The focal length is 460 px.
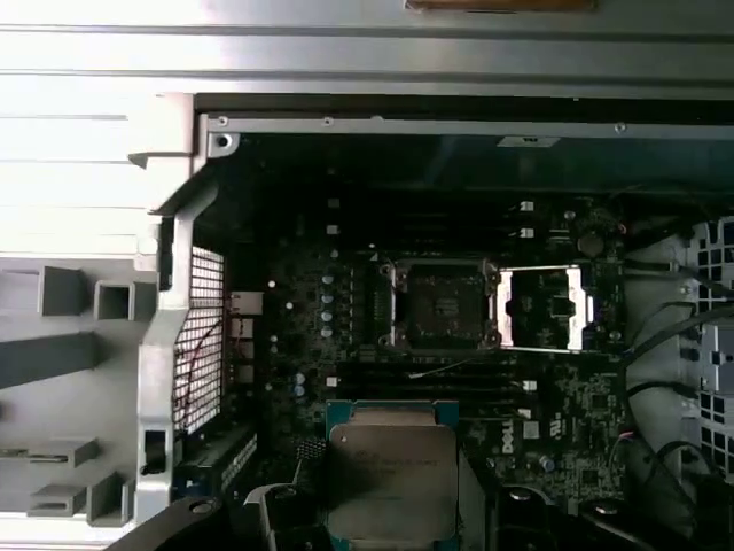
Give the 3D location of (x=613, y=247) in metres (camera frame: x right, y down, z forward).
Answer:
(0.197, -0.026, 0.359)

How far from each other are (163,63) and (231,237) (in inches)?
7.52

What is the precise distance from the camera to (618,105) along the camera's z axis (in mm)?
212

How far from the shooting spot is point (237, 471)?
29.2cm

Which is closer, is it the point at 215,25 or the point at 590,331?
the point at 590,331

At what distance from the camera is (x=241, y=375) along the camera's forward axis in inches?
13.41

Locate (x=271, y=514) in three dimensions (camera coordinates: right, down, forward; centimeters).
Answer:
(-2.1, 5.2, 9.9)

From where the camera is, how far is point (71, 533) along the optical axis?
36.8cm

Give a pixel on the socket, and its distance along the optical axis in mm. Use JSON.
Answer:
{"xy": [440, 304], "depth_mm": 355}

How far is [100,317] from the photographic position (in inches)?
13.34

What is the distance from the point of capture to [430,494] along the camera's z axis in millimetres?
150

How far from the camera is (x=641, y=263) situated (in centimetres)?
37.0

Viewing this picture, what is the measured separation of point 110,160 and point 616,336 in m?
0.442

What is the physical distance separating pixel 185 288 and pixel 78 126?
266 mm

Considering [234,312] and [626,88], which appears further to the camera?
[626,88]

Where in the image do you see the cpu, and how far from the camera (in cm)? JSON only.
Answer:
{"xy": [390, 472], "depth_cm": 15.0}

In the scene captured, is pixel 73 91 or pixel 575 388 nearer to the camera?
pixel 575 388

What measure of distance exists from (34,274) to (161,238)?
22.2 cm

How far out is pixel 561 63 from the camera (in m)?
0.387
